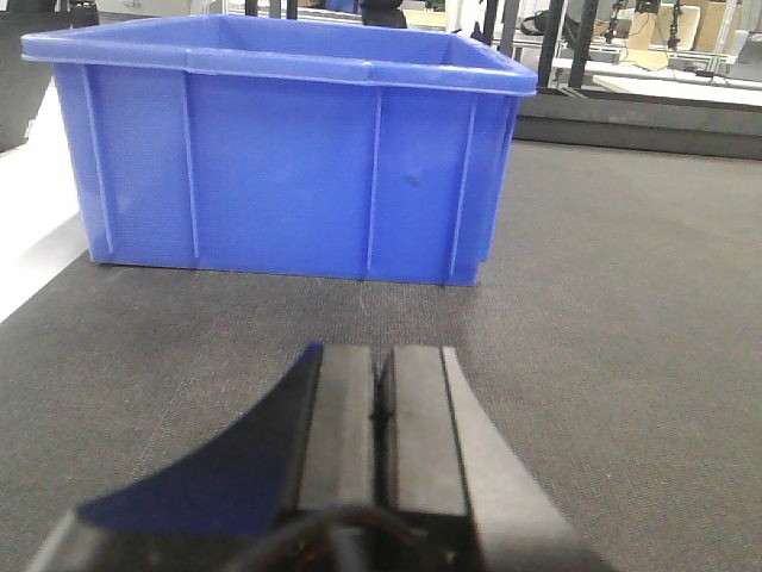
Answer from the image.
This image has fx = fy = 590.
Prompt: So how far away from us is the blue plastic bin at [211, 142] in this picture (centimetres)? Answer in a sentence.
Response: The distance between the lens and the blue plastic bin at [211, 142] is 43.0 cm.

